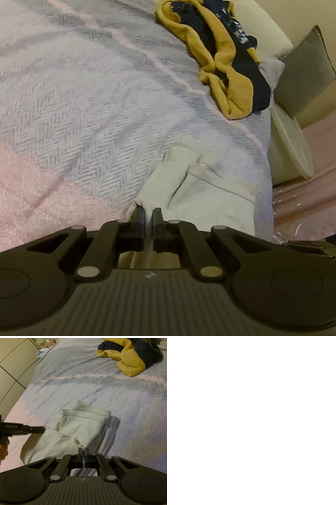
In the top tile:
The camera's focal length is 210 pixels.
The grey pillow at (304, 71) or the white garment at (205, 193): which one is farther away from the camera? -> The grey pillow.
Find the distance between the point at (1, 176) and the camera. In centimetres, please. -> 13.9 cm.
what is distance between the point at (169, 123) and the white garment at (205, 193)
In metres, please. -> 0.111 m.
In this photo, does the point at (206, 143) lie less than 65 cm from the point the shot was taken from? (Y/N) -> Y.
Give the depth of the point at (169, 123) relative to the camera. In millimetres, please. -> 289 mm.
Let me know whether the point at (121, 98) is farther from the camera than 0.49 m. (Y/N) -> N.
